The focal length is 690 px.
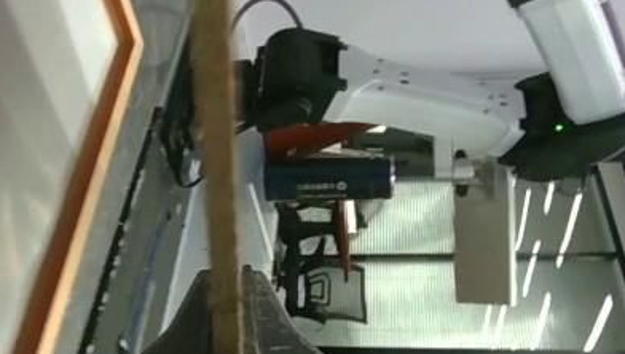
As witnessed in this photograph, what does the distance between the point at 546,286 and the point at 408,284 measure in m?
0.859

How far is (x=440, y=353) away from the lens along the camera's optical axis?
169.53 inches

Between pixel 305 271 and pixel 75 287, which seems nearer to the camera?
pixel 75 287

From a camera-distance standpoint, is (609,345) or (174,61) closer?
(174,61)

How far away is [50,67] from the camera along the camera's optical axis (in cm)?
39.6

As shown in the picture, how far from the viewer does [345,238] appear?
3924mm

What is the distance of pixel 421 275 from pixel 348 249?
63.6cm

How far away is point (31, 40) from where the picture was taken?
1.231 feet

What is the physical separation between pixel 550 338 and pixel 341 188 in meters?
3.664

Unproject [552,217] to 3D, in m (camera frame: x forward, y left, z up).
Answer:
(4.766, -1.584, -0.276)

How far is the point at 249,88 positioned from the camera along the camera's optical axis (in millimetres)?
672

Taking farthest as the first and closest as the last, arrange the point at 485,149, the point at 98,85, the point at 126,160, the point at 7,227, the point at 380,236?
the point at 380,236 → the point at 485,149 → the point at 126,160 → the point at 98,85 → the point at 7,227

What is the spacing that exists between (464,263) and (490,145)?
0.586m

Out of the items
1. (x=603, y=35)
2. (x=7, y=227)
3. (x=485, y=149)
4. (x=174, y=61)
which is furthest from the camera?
(x=485, y=149)

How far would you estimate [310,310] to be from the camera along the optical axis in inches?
171.06

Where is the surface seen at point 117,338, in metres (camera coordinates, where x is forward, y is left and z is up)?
(0.490, 0.143, -0.118)

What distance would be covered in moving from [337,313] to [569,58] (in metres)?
3.862

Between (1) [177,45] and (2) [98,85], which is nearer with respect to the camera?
(2) [98,85]

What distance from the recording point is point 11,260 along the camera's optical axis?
1.135 feet

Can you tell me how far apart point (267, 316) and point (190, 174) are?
22.90 inches

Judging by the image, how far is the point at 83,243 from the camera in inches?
15.96

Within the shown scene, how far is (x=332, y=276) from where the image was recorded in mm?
4295

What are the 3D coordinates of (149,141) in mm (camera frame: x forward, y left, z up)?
(582, 140, 31)
